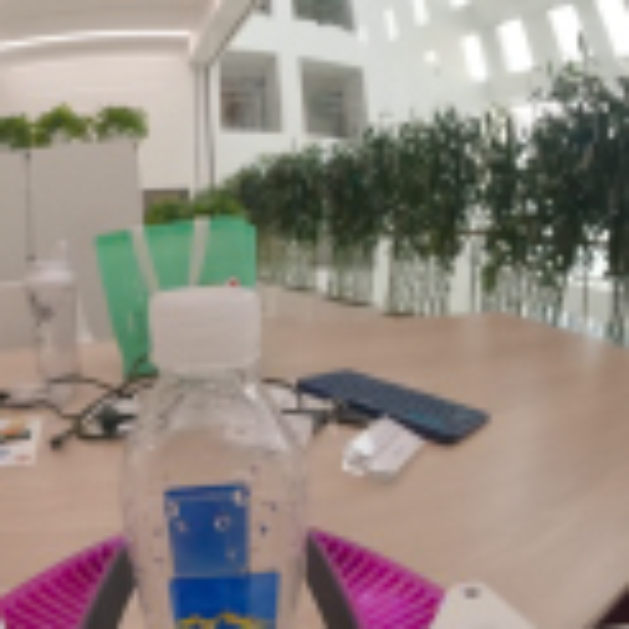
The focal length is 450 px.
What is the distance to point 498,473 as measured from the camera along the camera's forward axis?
433 millimetres

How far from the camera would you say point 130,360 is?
72.7 centimetres

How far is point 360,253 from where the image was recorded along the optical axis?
3.987m

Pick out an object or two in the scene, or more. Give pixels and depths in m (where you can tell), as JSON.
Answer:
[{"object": "table", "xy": [544, 437], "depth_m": 0.522}, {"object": "blue label", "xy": [217, 605]}, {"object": "bottle", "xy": [217, 539]}, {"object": "pale cap", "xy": [207, 324]}]

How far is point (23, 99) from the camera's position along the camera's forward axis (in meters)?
5.774

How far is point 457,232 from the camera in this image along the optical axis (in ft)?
9.965

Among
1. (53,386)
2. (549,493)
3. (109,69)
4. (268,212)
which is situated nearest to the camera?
(549,493)

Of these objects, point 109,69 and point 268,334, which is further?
point 109,69

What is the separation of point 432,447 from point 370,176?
3.294 meters

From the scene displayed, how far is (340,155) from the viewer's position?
3845mm

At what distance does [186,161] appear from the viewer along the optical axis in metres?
7.096

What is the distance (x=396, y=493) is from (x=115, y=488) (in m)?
0.271

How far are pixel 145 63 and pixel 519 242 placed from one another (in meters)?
7.073

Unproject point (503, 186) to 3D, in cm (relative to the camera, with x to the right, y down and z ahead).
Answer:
(126.0, -84.3, 263.6)

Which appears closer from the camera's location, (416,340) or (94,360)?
(94,360)

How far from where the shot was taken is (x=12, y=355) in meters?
0.870

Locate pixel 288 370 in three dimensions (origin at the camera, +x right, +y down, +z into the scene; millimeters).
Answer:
(-45, 101, 804)

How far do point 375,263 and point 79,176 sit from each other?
2.531 m
